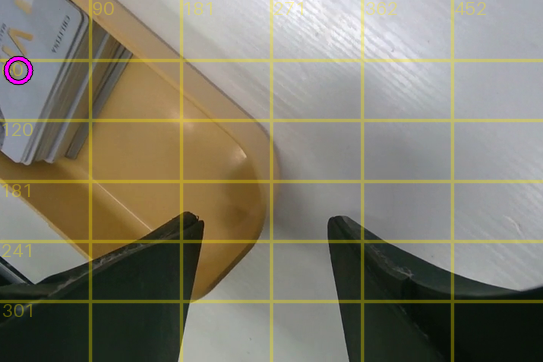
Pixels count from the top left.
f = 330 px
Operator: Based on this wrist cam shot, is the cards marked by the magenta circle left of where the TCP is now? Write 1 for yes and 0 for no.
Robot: 1
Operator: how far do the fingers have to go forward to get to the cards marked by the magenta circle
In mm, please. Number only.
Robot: 55
